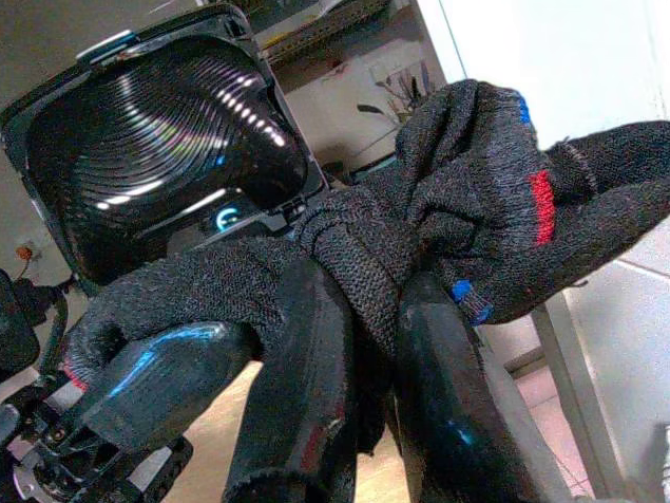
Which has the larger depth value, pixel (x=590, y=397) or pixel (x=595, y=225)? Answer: pixel (x=590, y=397)
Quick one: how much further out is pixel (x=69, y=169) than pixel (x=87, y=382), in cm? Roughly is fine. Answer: 55
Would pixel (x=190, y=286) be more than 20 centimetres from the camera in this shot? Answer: no
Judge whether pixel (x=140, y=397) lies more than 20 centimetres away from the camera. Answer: no
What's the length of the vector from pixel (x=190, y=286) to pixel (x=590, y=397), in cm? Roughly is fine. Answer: 40
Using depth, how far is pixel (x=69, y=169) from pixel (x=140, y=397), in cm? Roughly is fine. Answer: 70
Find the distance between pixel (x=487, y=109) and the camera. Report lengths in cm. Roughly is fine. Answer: 10
